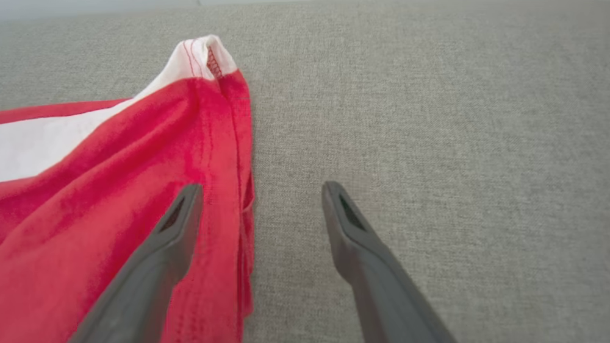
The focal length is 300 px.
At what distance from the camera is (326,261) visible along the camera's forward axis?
124 millimetres

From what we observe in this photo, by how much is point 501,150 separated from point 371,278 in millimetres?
112

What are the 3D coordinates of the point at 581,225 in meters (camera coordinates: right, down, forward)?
(0.112, 0.022, 0.128)

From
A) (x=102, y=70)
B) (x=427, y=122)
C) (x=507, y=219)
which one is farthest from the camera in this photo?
(x=102, y=70)

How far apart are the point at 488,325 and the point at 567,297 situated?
0.032m

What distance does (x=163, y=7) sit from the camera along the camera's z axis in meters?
0.405

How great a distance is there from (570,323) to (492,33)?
164 millimetres

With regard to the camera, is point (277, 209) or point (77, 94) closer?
point (277, 209)

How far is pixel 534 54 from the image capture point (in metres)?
0.184

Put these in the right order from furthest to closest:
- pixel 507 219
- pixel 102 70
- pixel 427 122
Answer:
pixel 102 70 → pixel 427 122 → pixel 507 219

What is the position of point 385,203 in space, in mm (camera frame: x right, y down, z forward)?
(35, 14, 136)

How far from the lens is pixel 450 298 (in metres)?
0.116

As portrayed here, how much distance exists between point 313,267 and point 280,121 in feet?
0.264

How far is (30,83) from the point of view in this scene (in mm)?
197

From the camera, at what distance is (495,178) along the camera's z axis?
0.141 m

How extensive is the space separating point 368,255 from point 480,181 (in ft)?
0.290

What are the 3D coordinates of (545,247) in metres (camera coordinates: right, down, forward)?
(0.095, 0.030, 0.124)

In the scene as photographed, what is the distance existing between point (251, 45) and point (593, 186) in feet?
0.651

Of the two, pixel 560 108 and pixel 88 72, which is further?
pixel 88 72

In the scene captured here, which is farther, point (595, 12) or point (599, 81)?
point (595, 12)

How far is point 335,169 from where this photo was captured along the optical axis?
14.6 centimetres

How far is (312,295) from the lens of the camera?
118 mm

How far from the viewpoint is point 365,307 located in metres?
0.073
